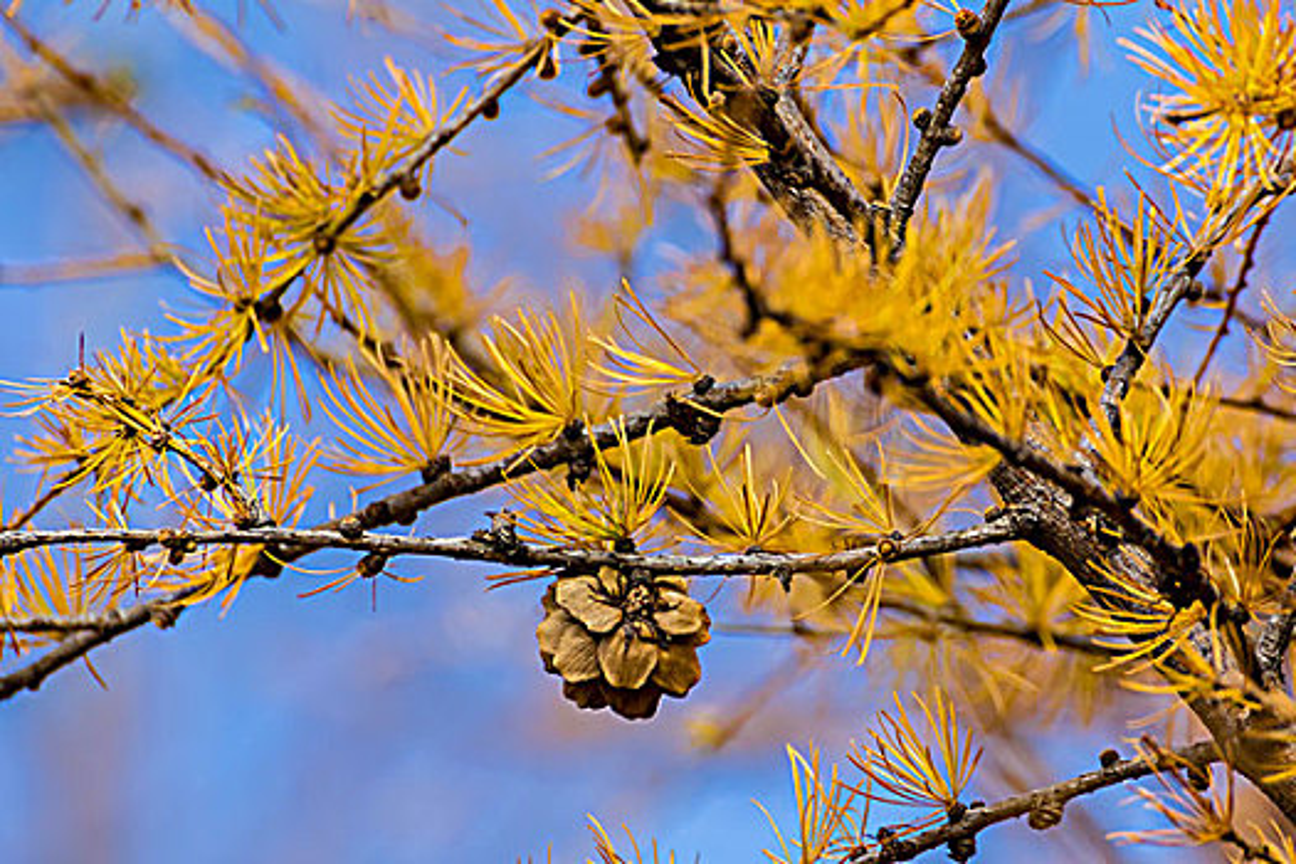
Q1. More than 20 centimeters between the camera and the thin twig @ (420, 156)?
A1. Yes

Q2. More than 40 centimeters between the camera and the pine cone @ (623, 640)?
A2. No

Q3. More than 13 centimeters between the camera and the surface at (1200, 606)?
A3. Yes

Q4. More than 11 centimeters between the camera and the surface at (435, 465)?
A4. Yes

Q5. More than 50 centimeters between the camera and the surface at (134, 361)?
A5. No

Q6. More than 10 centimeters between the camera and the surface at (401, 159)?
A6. Yes

